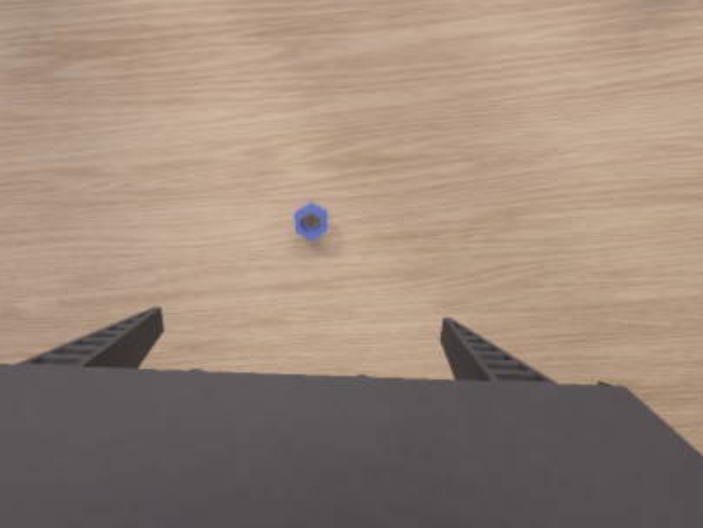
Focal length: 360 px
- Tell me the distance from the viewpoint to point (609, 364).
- approx. 10.8 inches
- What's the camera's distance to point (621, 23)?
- approx. 7.5 inches
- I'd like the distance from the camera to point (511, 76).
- approx. 7.8 inches
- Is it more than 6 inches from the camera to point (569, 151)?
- yes
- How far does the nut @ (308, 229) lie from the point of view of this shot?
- approx. 8.8 inches
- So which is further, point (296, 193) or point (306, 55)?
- point (296, 193)
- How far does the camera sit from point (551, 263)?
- approx. 9.6 inches
